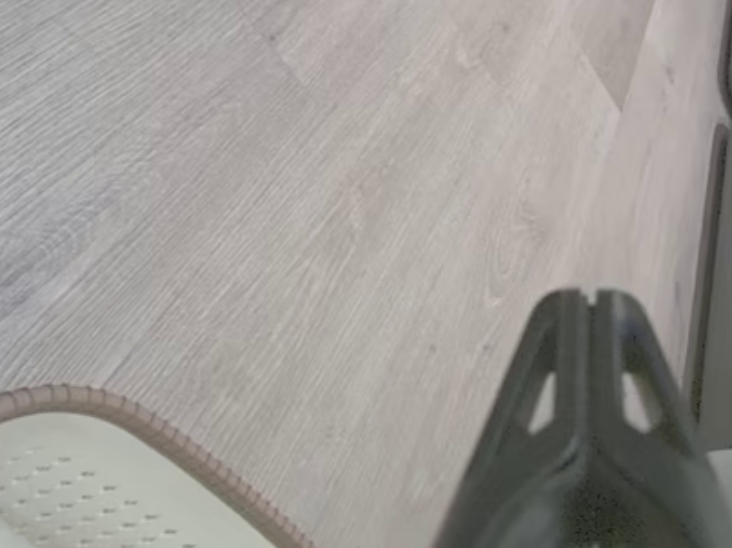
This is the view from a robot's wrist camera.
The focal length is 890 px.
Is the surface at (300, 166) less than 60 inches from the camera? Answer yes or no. yes
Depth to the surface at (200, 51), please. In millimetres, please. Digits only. 746
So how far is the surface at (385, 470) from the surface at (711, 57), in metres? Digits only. 1.534
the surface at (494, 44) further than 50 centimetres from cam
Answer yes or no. yes
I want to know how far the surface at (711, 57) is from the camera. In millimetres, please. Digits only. 1916
